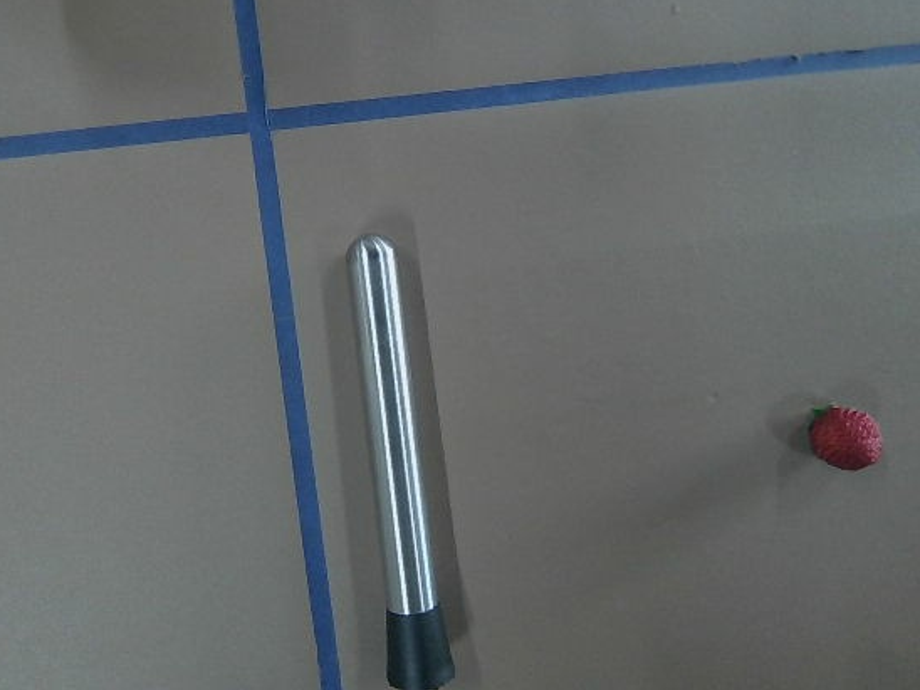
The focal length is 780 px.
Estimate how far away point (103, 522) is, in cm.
36.2
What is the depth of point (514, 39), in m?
0.373
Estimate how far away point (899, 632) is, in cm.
40.2
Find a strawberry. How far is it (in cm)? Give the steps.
Position in the image: (845, 435)
Endpoints: (840, 466), (851, 410)
Apparent size = √((851 - 840)² + (466 - 410)²) = 57 px
Actual size ≈ 2.7 cm
Distance from the camera = focal length × actual size / apparent size = 780 × 2.7 / 57 = 36.9 cm
